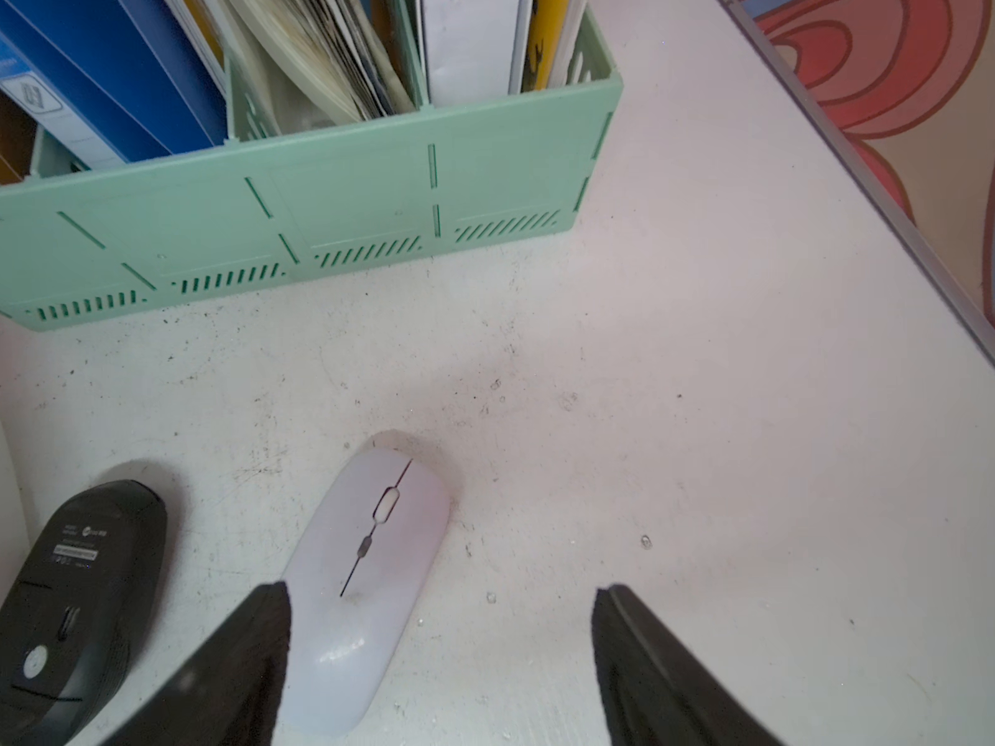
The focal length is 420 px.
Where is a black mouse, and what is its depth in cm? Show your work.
Pixel: (73, 617)
Edges: (12, 586), (136, 648)
Span in the image = √((136 − 12)² + (648 − 586)²) = 139 px
Physical span ≈ 5.9 cm
Distance = focal length × physical span / span in the image = 420 × 5.9 / 139 = 17.8 cm
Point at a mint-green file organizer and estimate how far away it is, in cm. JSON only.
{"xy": [65, 250], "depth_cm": 19.7}
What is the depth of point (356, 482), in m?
0.195
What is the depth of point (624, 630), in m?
0.082
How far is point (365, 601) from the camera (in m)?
0.175
